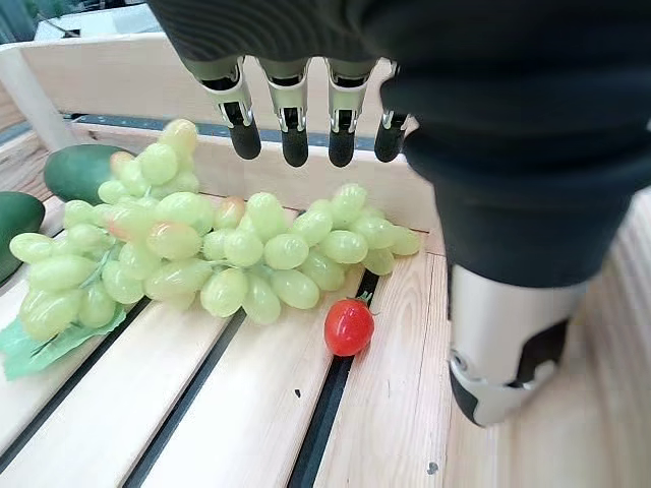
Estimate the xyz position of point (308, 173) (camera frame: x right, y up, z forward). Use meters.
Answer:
(-0.018, 0.068, 0.243)

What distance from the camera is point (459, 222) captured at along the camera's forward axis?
0.062 meters

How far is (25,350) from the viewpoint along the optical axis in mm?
199

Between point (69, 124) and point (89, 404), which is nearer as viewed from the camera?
point (89, 404)

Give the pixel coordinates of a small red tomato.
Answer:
(348, 327)

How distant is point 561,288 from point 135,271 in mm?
203

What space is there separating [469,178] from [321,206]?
167mm

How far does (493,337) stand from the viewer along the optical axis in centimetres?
7.1

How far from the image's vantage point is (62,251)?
20.8 centimetres

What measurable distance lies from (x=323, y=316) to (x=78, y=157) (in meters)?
0.271

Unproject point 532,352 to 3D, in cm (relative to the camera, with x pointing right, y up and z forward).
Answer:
(4.4, -2.0, 7.1)

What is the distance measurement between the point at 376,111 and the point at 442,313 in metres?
0.136

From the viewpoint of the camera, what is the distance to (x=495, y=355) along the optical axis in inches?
2.86

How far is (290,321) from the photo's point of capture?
0.691 feet

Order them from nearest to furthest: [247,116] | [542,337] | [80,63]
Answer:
[542,337], [247,116], [80,63]

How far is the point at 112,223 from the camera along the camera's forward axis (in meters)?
0.175

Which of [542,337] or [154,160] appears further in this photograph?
[154,160]

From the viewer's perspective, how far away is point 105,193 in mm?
252
